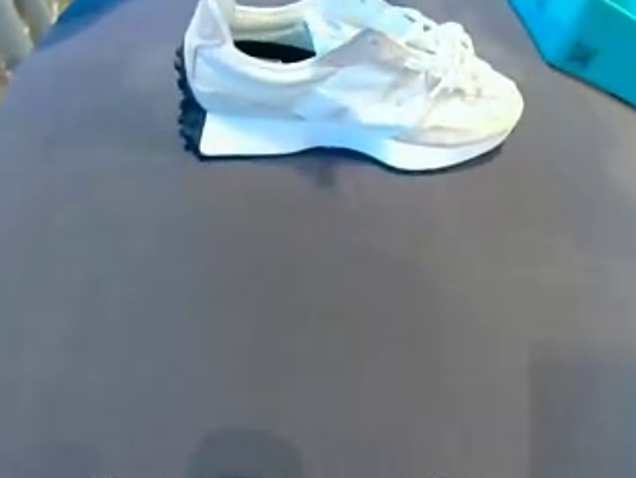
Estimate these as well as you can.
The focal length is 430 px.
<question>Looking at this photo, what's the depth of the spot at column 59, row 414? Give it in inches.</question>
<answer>It's about 8.4 inches away.</answer>
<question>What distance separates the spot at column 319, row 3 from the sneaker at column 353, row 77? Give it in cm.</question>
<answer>About 8.6 centimeters.</answer>
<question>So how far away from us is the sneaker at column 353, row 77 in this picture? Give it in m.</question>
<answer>I'd estimate 0.266 meters.</answer>
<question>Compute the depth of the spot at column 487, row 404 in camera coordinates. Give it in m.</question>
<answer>Estimated at 0.257 meters.</answer>
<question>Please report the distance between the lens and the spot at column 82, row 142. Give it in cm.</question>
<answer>It's roughly 32.2 centimeters from the lens.</answer>
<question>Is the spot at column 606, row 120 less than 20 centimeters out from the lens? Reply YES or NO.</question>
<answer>NO</answer>
